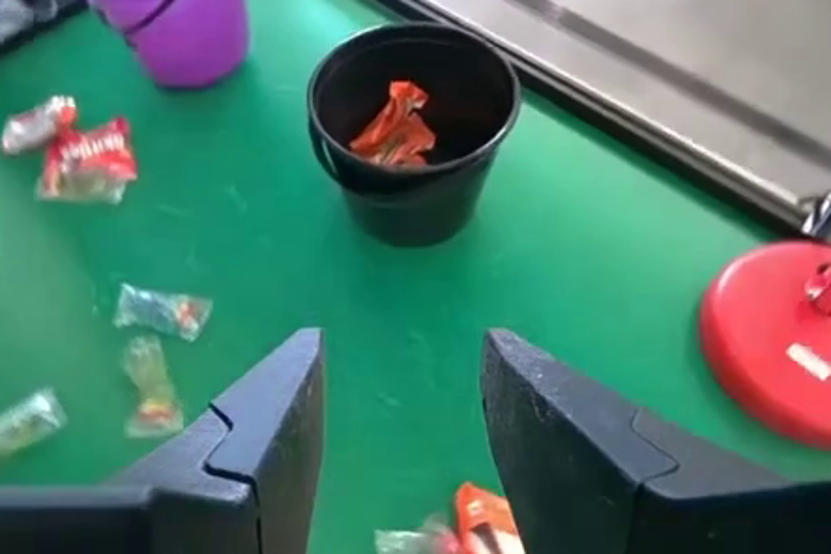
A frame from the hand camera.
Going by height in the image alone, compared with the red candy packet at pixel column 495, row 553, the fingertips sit higher.
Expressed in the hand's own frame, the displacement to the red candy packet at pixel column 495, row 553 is 6.8 centimetres to the right, 22.9 centimetres down and 17.6 centimetres forward.
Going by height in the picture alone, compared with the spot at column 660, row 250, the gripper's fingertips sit lower.
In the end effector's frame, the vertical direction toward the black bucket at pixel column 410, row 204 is down.
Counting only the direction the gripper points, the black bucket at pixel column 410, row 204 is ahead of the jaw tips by 30.9 centimetres.
